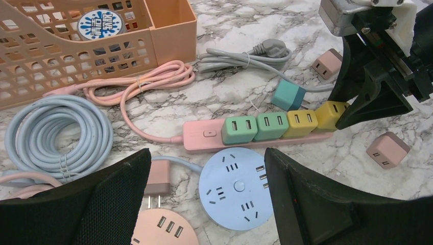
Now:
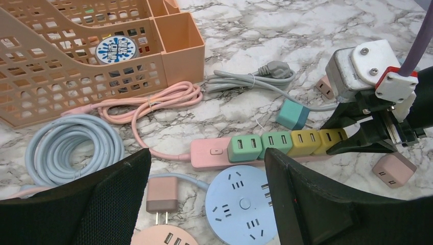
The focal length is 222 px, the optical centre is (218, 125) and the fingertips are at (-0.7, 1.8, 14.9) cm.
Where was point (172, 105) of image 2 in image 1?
[163, 86]
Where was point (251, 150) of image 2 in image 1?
[246, 131]
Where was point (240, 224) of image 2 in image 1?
[235, 207]
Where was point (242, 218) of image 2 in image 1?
[236, 201]
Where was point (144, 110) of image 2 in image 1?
[133, 91]
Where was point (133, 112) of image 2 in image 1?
[121, 93]
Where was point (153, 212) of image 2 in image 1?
[146, 196]
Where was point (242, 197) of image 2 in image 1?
[237, 180]
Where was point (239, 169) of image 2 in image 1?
[233, 151]
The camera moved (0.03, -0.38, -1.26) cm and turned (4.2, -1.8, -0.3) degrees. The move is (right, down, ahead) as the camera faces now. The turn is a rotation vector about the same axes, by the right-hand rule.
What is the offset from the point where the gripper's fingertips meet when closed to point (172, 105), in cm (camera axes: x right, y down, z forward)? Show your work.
Match in image 1: (163, 86)
Lens distortion: small
Corrected for the turn = (163, 86) rotated by (-4.2, 1.8, 0.3) degrees = (171, 103)
Disparity in y = 103 − 105 = -2 px, too small to triangulate
Depth ≈ 37.2 cm
Right of the camera = (x − centre x) × depth ÷ focal length = (172 − 218) × 37.2 ÷ 222 = -7.7 cm
Down from the camera = (y − centre y) × depth ÷ focal length = (105 − 125) × 37.2 ÷ 222 = -3.4 cm
From the fingertips = (right, down, depth) − fingertips = (-7.7, -3.4, 37.2) − (-0.7, 1.8, 14.9) = (-7.0, -5.2, 22.3) cm
Would the fingertips close on that exact spot? no
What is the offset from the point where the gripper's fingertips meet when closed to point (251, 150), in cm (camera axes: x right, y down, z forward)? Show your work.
Match in image 1: (246, 131)
Lens distortion: small
Corrected for the turn = (246, 131) rotated by (-4.2, 1.8, 0.3) degrees = (253, 148)
Disparity in x = 253 − 251 = 2 px, too small to triangulate
Depth ≈ 28.4 cm
Right of the camera = (x − centre x) × depth ÷ focal length = (251 − 218) × 28.4 ÷ 222 = 4.2 cm
Down from the camera = (y − centre y) × depth ÷ focal length = (150 − 125) × 28.4 ÷ 222 = 3.2 cm
From the fingertips = (right, down, depth) − fingertips = (4.2, 3.2, 28.4) − (-0.7, 1.8, 14.9) = (4.9, 1.4, 13.5) cm
Would the fingertips close on that exact spot? no
